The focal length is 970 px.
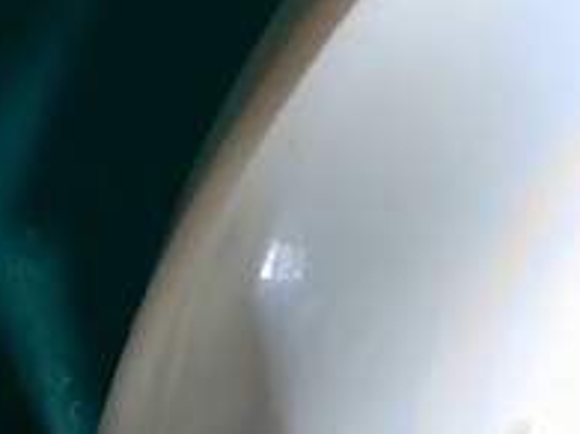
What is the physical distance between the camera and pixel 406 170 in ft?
0.277

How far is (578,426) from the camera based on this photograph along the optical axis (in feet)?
0.357

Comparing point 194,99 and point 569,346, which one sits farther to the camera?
point 569,346

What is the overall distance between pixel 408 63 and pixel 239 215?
0.019m

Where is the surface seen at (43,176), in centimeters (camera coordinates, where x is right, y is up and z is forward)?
(-2.0, 0.3, 7.6)

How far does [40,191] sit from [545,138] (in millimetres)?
44

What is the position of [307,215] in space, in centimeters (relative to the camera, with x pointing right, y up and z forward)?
(0.1, 0.0, 8.4)

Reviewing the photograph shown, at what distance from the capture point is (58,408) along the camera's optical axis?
0.287 ft

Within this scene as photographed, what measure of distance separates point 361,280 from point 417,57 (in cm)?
2.1

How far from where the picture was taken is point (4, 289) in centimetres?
8.1

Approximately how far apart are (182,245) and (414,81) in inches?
0.92

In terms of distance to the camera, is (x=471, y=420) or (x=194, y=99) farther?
(x=471, y=420)

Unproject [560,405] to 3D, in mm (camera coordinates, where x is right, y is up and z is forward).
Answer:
(28, -20, 106)

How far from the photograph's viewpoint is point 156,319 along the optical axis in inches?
3.33

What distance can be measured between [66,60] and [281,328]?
0.105 ft

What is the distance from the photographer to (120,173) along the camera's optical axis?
0.254ft

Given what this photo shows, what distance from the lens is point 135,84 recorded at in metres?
0.073

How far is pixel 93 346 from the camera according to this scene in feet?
0.279

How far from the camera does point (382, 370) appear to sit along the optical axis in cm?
9.5

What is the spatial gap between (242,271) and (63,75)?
2.4cm
